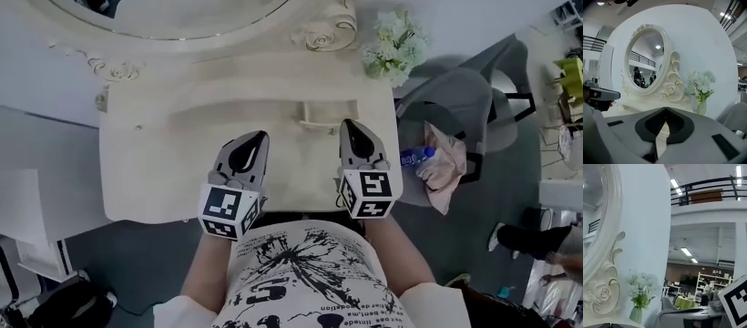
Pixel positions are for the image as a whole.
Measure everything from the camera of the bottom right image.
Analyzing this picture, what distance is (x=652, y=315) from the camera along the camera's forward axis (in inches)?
27.50

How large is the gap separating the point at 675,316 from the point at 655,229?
540 millimetres

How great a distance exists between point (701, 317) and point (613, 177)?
1.476ft

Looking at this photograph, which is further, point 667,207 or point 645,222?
point 667,207

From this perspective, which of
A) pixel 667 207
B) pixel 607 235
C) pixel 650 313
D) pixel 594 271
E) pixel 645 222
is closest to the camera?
pixel 594 271

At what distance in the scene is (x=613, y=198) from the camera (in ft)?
1.07

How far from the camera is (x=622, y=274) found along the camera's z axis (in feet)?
1.24

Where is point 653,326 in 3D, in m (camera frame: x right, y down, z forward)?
(-0.037, 0.632, 0.722)

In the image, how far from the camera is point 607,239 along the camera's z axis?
0.970ft

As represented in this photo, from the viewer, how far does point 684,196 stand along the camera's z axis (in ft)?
9.73

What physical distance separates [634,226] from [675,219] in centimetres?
237.2

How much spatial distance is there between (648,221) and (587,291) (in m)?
0.47

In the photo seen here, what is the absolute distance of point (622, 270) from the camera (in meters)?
0.38

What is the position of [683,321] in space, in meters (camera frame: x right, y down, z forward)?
(0.045, 0.130, 0.177)

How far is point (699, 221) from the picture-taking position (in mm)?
2548

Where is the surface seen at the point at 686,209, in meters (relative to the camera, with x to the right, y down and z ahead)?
(0.514, -0.815, 2.635)

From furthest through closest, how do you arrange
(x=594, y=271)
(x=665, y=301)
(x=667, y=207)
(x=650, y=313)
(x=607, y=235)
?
(x=665, y=301) > (x=667, y=207) > (x=650, y=313) > (x=607, y=235) > (x=594, y=271)

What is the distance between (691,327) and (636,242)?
0.39 metres

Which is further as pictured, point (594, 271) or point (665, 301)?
point (665, 301)

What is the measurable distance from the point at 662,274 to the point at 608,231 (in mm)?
578

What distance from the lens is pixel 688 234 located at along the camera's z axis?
325.3 centimetres

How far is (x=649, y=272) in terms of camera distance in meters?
0.59

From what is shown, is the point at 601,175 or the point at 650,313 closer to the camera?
the point at 601,175
